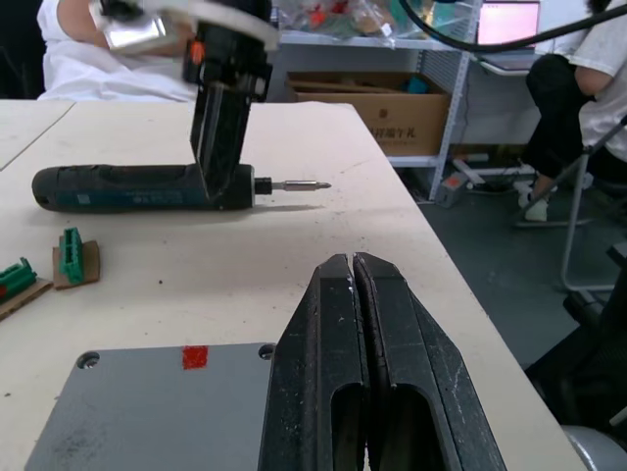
Where along the depth axis is the surface at (199, 358), counting from the camera?

Approx. 5.9in

I want to know how far the surface at (160, 217) is from the surface at (300, 18).

Approx. 52.3in

Give the 3D distance separating the surface at (350, 217) and the surface at (361, 360).

Approx. 11.1in

Determine whether the surface at (300, 18) or the surface at (160, 217) is closer to the camera.

The surface at (160, 217)

With the surface at (350, 217) as zero, what's the depth of the surface at (46, 77)?

Approx. 21.2in

Which of the surface at (245, 273) and the surface at (361, 360) is at the greater distance from the camera?

The surface at (245, 273)

